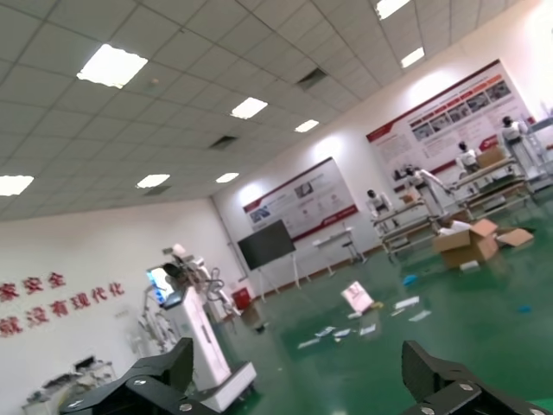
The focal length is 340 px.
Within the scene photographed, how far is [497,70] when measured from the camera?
247.41 inches
